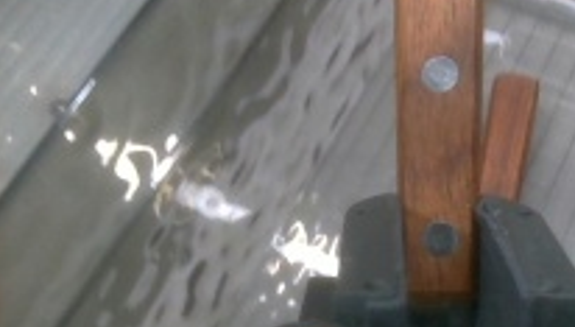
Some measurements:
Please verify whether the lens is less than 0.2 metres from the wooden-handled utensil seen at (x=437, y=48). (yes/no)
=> yes
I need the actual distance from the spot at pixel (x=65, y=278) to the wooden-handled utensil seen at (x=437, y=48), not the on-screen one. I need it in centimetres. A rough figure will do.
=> 14 centimetres
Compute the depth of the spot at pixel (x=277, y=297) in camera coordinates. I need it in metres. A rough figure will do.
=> 0.21 metres
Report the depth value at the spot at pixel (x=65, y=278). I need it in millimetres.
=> 182 millimetres
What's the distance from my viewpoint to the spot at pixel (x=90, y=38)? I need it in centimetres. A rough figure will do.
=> 28 centimetres
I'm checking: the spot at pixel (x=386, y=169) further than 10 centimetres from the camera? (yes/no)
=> yes
